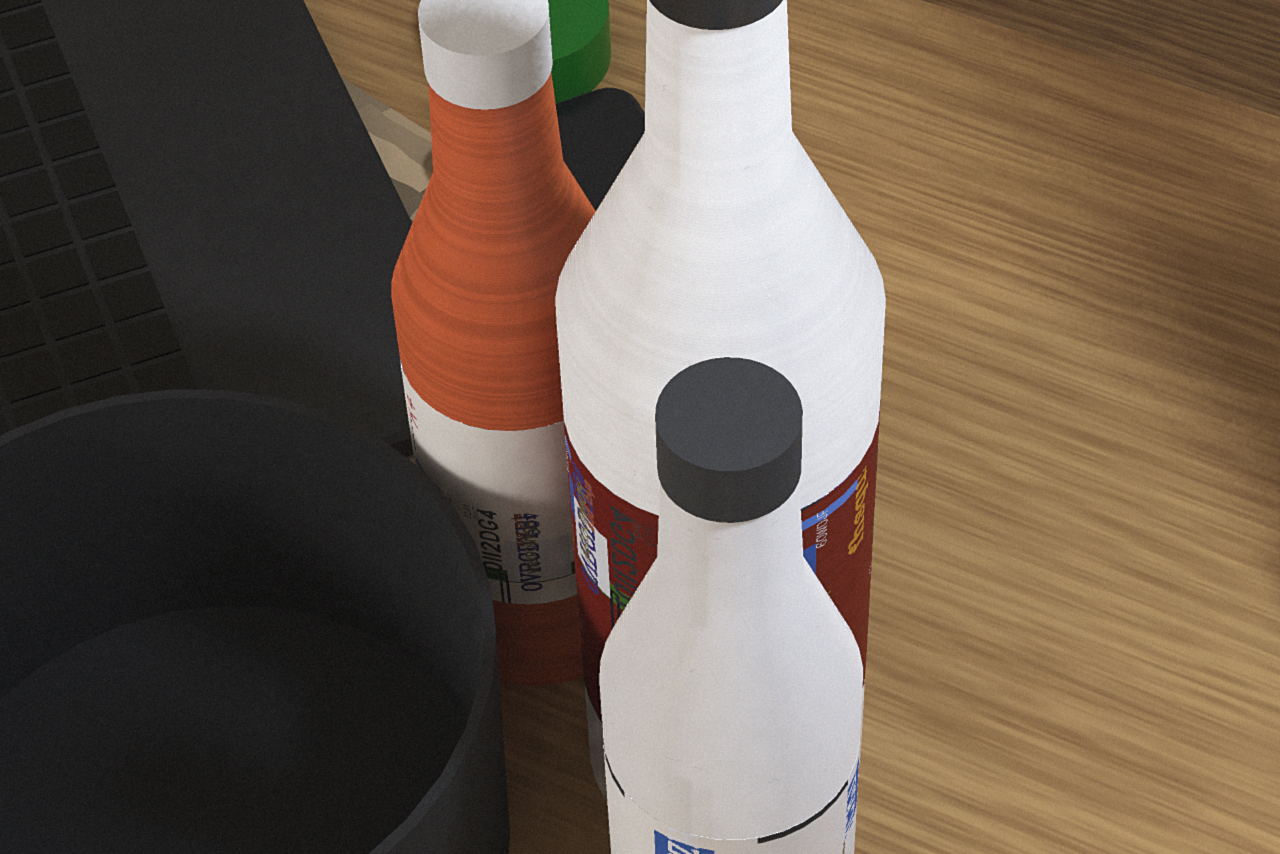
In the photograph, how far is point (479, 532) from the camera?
77.5cm

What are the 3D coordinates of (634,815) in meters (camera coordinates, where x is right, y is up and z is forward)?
(-0.001, -0.090, 0.673)

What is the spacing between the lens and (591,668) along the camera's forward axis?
2.492ft

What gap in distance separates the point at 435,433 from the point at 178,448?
82mm

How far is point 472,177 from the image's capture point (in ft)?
2.262

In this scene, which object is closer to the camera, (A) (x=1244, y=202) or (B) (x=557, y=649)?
(B) (x=557, y=649)

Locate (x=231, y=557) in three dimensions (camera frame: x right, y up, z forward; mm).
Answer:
(-116, -37, 826)

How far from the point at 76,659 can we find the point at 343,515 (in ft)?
0.320

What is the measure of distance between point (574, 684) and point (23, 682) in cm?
15.7

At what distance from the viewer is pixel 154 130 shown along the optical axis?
37.66 inches

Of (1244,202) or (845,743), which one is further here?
(1244,202)

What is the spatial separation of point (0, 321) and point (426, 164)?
0.150 metres

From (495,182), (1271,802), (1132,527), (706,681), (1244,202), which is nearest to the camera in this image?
(706,681)

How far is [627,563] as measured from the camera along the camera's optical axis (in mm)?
699

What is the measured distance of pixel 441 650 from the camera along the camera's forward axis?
0.807 metres

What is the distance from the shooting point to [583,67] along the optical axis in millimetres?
969

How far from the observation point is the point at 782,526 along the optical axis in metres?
0.604
